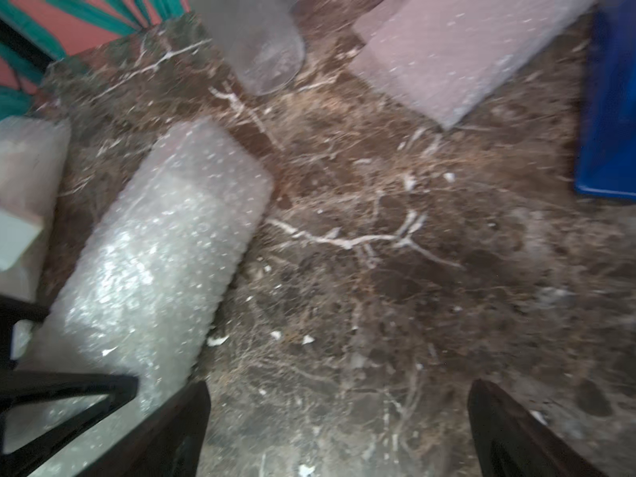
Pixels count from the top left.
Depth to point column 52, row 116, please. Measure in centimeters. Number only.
51.7
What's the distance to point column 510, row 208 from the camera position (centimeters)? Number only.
18.3
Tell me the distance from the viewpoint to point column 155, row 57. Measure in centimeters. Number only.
45.5
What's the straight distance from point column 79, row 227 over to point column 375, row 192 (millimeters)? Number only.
384
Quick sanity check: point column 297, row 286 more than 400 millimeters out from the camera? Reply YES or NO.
NO
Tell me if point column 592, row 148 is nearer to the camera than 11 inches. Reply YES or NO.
YES
